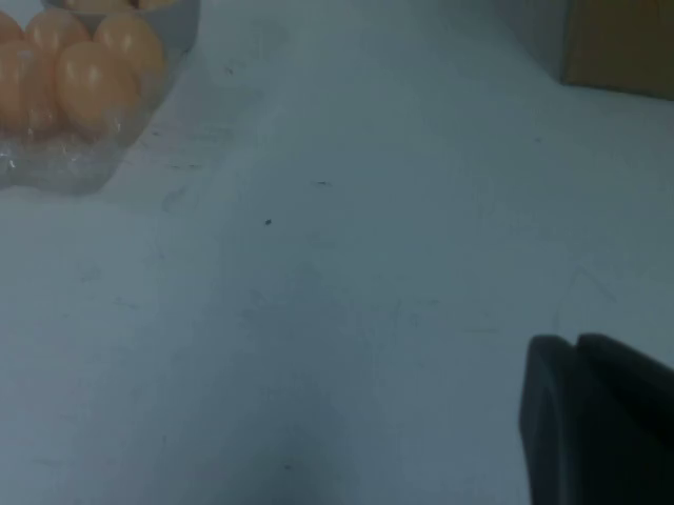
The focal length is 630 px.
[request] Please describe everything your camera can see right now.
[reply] A pale, slightly scuffed surface fills most of the view. Orange-brown, egg-like objects sit in clear plastic at the top left, and part of a brown box-like object is at the top right. A dark shape, probably part of your gripper, reaches in at the bottom right.
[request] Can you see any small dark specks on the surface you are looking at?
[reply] Yes, there are a few small dark specks on it.
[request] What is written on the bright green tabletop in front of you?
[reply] The surface is pale whitish-blue, not green, and no writing is visible on it.
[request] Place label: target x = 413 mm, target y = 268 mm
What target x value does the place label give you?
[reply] The label gives a target x of 413 mm.
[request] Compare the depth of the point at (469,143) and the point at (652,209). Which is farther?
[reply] The point at (469,143)
